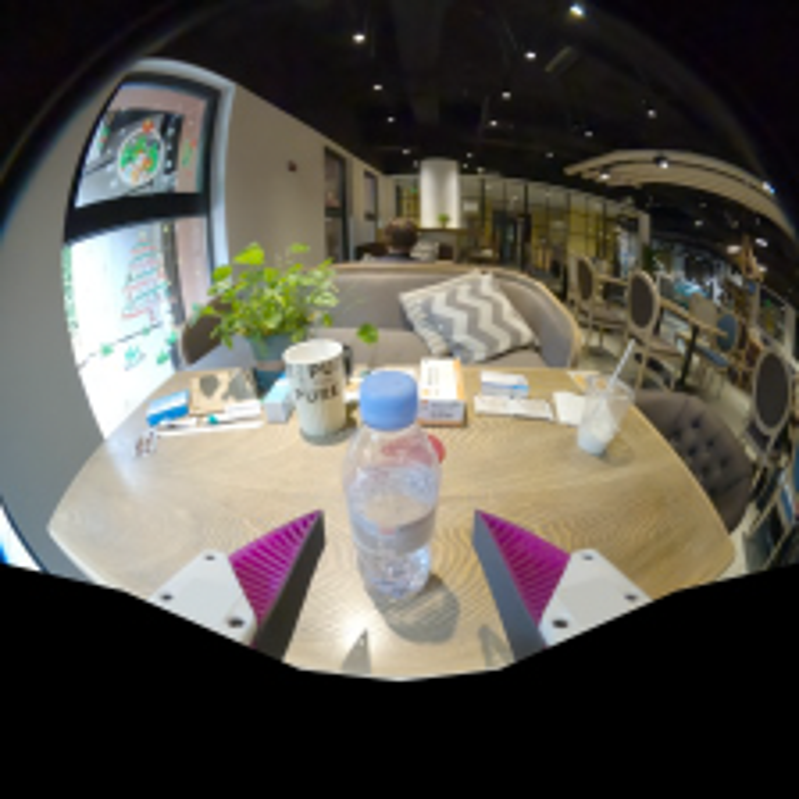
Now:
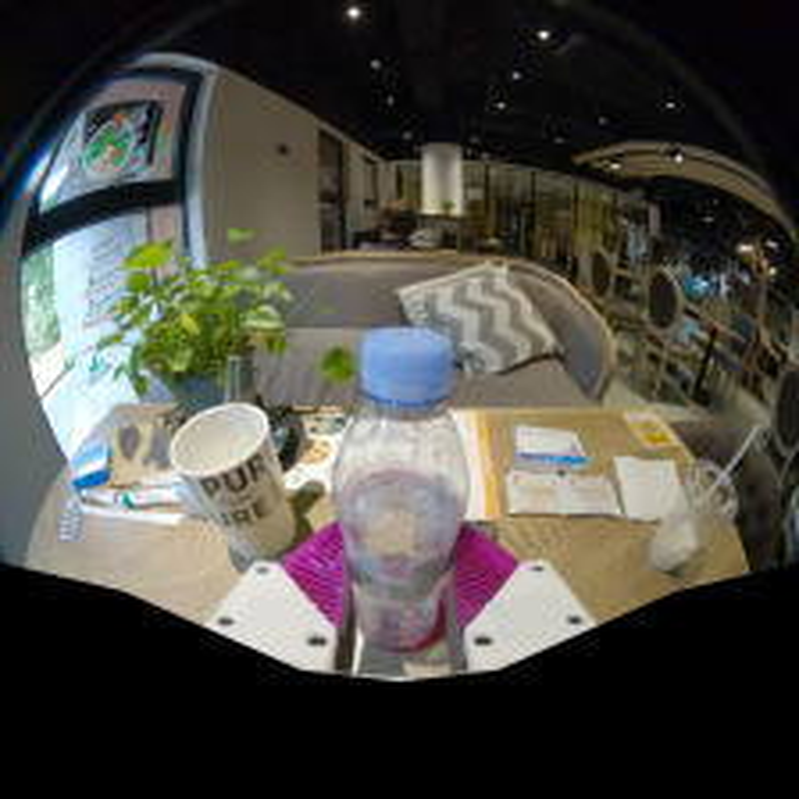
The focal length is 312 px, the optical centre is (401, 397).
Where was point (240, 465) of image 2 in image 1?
[330, 360]
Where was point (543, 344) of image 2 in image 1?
[521, 337]
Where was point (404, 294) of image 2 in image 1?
[406, 298]
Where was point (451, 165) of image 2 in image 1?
[447, 180]
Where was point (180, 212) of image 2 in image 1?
[204, 222]
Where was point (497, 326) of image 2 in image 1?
[482, 323]
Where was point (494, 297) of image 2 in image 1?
[479, 300]
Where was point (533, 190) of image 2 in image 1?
[526, 202]
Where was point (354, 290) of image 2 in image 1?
[364, 295]
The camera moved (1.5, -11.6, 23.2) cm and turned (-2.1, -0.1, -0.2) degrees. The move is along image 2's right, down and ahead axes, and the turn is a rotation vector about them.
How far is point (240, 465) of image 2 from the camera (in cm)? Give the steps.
In image 1: (330, 360)
Lens distortion: too large to triangulate
Depth by eye ≈ 19.2 cm
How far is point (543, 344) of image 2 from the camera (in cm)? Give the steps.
In image 1: (521, 337)
Lens distortion: too large to triangulate
Depth by eye ≈ 103.7 cm
